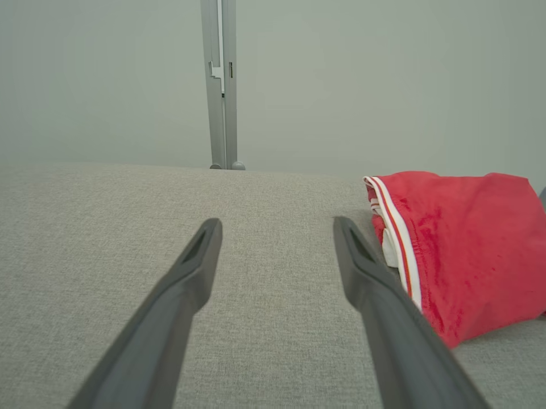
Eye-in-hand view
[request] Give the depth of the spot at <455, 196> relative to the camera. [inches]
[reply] around 10.8 in
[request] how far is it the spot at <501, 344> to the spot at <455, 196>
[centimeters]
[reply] around 13.2 cm
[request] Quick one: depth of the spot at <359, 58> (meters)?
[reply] around 0.611 m
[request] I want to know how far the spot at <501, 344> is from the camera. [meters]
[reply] around 0.221 m
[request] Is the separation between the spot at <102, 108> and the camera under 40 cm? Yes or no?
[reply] no
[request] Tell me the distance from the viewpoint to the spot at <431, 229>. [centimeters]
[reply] around 25.8 cm
